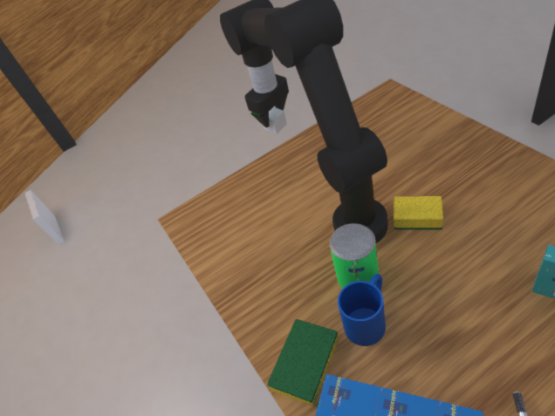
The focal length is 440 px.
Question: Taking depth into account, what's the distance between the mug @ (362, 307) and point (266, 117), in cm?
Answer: ~45.8 centimetres

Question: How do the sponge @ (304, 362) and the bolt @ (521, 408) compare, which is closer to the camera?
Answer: The nearer one is the bolt.

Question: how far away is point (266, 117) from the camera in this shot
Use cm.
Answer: 95.2 centimetres from the camera.

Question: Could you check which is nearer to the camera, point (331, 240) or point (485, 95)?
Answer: Closer: point (331, 240)

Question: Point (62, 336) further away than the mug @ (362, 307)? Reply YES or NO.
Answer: YES

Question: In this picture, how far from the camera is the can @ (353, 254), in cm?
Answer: It's 67.9 centimetres away.

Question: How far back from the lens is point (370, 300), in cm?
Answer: 70.4 centimetres, roughly.

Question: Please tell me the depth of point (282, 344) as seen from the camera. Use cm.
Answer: Maybe 72.5 centimetres.

